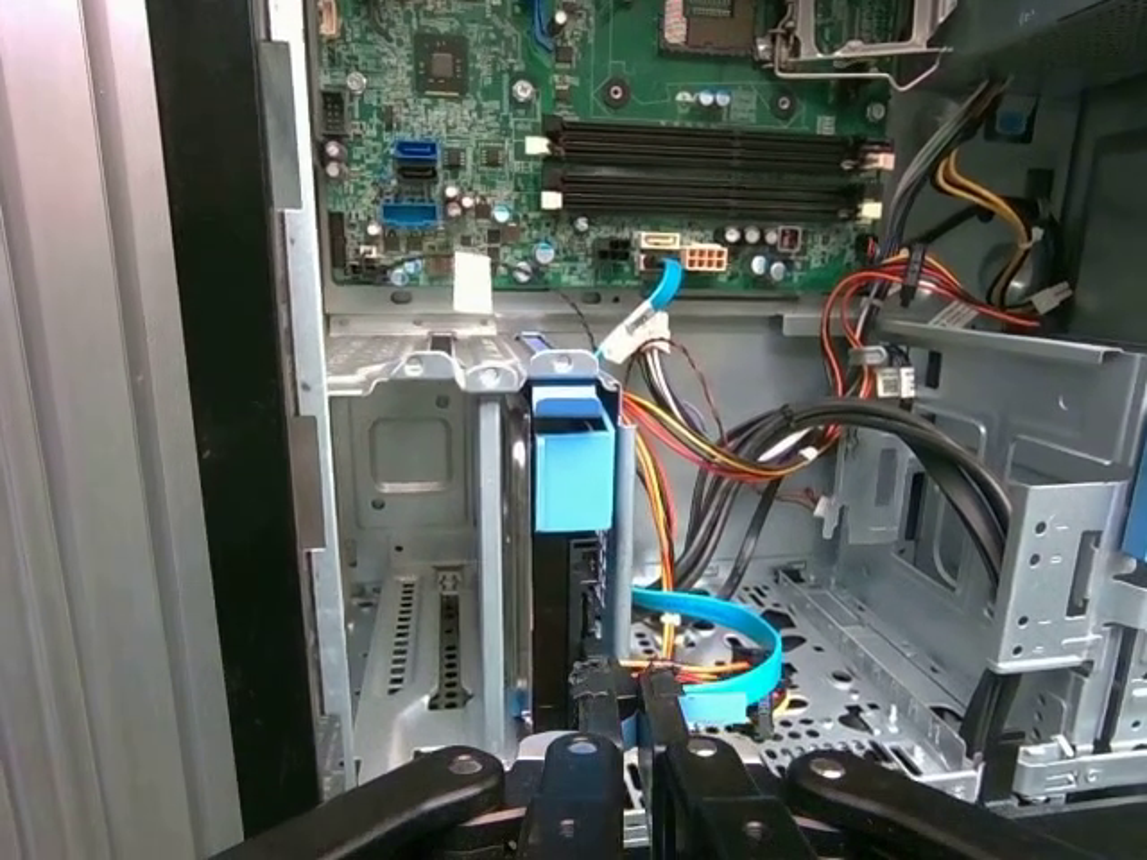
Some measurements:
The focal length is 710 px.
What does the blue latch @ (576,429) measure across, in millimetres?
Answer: 21 mm
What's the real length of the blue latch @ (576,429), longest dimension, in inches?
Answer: 1.5 in
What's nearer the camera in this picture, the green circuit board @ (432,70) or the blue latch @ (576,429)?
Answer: the blue latch
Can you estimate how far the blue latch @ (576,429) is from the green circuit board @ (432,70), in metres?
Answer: 0.184 m
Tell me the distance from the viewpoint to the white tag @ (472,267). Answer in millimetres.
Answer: 254 mm
